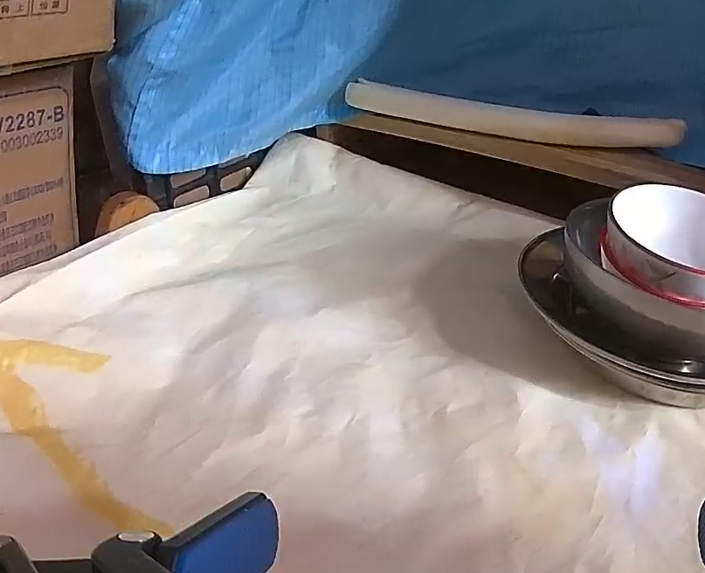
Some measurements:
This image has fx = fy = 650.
How far back from the lens is the steel bowl @ (x=682, y=313)?
Approx. 25.3 cm
what's the real distance the surface at (x=667, y=107) to the steel bowl @ (x=682, y=313)
Approx. 21.8 cm
hey which is further back, the paper-covered table @ (x=324, y=352) or the surface at (x=376, y=182)
The surface at (x=376, y=182)
Give me the direct distance from the surface at (x=599, y=37) to the paper-covered table @ (x=324, y=352).
Approx. 28.8 cm
Which of these is closer to the viewer: the surface at (x=285, y=288) or the surface at (x=363, y=189)?
The surface at (x=285, y=288)
Estimate how far from the lens the surface at (x=599, y=37) is.
Approx. 40.9 cm
Report the depth value at the surface at (x=350, y=283).
Approx. 38.6 cm
In this photo, does the surface at (x=667, y=107) lie less than 30 cm from the point the shot was taken from? Reply YES or NO.
NO
